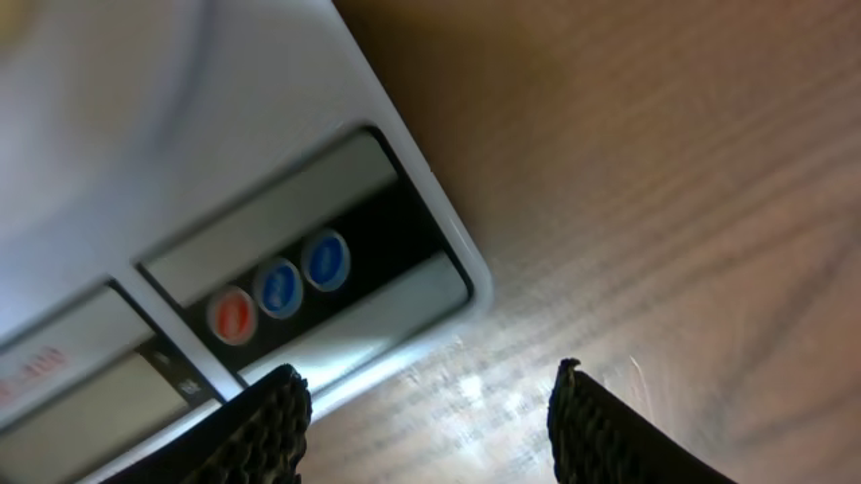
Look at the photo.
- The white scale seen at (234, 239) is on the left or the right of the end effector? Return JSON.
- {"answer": "left"}
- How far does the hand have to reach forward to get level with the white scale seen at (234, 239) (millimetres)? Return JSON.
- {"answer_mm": 25}
